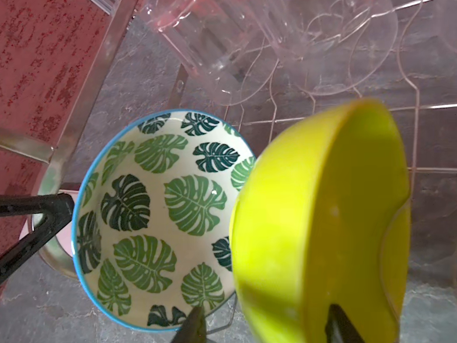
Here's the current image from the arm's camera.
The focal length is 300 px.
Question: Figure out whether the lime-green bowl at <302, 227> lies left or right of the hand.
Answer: Right

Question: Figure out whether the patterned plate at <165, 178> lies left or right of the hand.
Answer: Left

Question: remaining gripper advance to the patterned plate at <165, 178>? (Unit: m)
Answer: 0.109 metres

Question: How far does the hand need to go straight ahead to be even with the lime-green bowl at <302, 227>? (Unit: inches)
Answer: 0.2 inches

